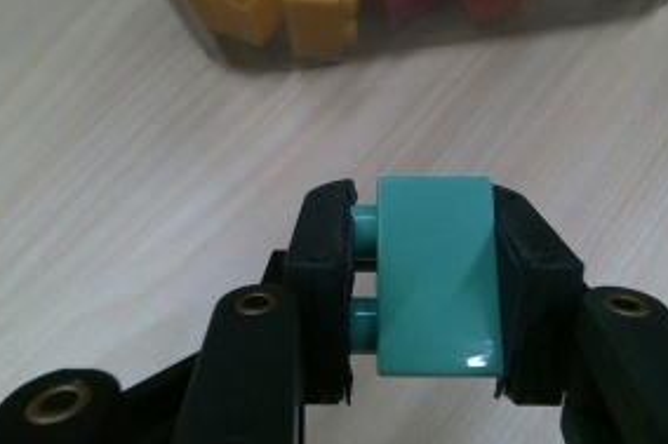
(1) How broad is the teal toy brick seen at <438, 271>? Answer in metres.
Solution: 0.020 m
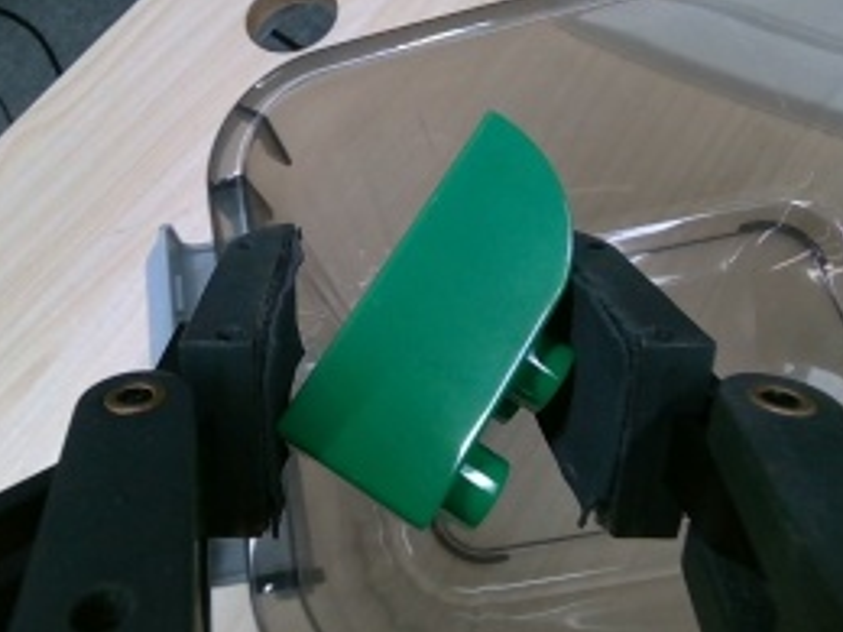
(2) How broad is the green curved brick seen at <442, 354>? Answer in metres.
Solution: 0.026 m
